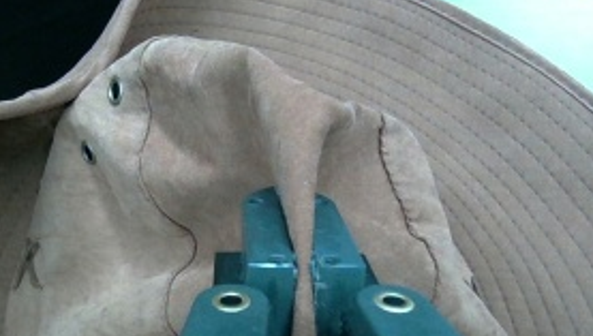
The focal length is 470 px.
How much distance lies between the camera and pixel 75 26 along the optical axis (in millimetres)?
1182

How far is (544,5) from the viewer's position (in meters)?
1.36

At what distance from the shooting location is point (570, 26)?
4.443 feet

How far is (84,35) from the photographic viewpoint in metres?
1.22

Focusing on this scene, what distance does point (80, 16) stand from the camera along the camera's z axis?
3.840 feet

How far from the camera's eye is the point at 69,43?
120.2cm

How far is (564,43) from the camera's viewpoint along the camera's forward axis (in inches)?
54.67

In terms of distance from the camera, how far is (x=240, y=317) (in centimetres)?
6.7
